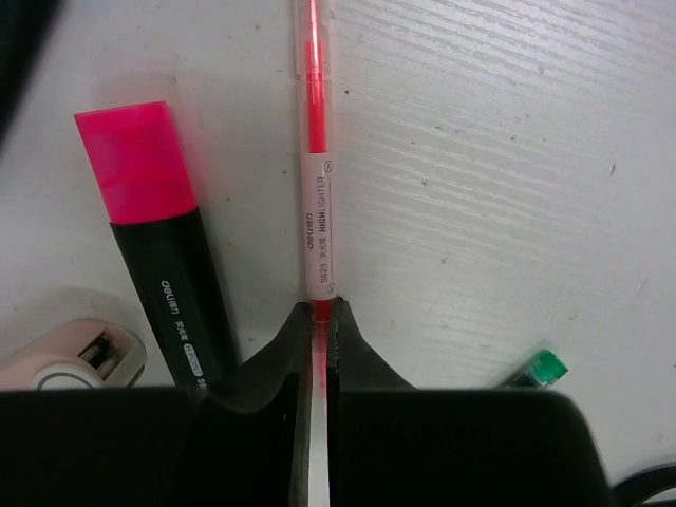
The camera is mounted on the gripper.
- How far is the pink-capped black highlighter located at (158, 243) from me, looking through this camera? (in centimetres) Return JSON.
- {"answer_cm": 12.6}
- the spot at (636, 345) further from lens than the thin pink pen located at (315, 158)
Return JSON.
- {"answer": true}
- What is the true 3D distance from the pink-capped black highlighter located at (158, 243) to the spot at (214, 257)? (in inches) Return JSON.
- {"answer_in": 0.9}
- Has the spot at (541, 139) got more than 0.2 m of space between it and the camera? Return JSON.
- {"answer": false}
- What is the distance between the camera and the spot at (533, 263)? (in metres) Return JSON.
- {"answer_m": 0.144}
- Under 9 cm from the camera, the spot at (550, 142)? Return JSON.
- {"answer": false}
